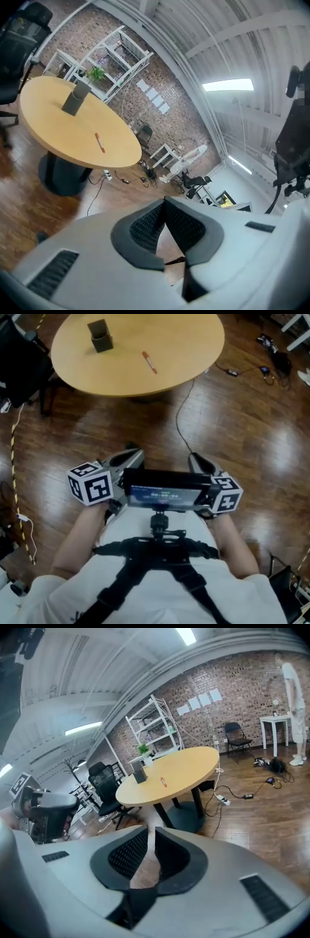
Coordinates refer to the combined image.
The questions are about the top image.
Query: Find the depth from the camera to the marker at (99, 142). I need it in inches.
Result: Around 16.5 in.
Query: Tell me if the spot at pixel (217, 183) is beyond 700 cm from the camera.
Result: No.
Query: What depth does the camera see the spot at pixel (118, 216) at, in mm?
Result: Around 67 mm.
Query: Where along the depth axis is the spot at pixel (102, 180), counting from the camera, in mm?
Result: Around 1106 mm.
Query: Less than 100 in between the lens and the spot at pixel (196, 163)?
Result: No.
